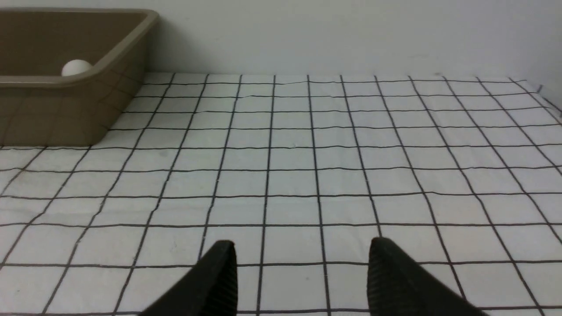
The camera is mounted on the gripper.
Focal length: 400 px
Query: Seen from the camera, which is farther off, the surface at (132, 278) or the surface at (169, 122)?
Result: The surface at (169, 122)
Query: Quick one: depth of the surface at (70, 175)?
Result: 39.3 centimeters
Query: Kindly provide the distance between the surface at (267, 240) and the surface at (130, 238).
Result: 11.1 centimeters
